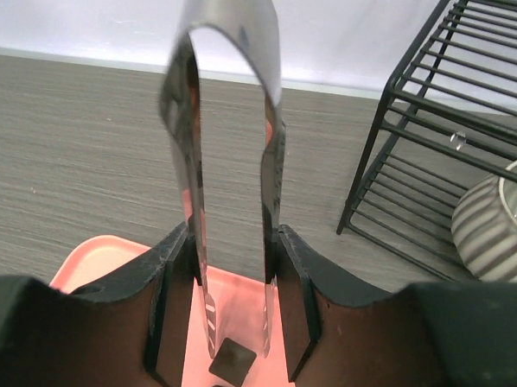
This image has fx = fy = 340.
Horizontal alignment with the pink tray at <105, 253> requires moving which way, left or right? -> left
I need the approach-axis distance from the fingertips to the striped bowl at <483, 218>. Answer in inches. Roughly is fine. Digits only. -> 2
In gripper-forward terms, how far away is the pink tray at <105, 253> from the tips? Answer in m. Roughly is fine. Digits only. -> 0.08
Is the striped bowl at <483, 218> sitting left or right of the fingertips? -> right
